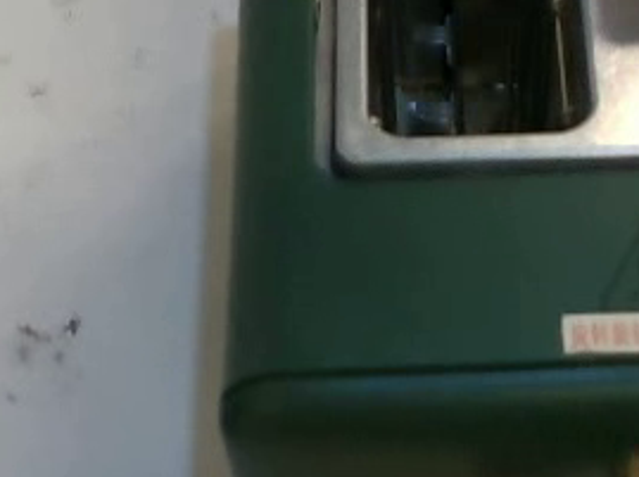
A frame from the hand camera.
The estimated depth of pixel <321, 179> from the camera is 22.0 cm.
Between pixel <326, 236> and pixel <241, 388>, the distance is 2.7 cm.
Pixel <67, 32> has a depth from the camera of 46.6 cm.
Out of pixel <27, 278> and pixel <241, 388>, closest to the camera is pixel <241, 388>.
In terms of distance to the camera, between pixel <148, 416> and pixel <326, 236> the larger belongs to pixel <148, 416>.
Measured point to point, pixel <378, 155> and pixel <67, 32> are 26.5 cm apart.
